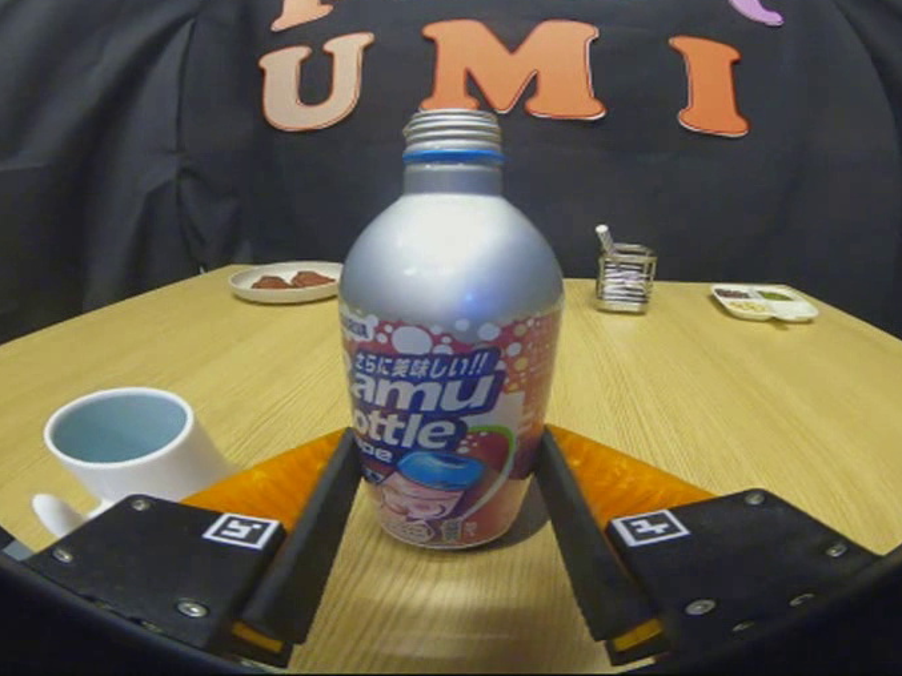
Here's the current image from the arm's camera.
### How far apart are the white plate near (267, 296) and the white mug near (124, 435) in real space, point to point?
456 millimeters

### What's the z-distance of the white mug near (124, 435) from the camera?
171 millimeters

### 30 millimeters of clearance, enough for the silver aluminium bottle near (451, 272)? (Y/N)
N

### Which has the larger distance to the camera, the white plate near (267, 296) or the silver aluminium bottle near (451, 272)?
the white plate

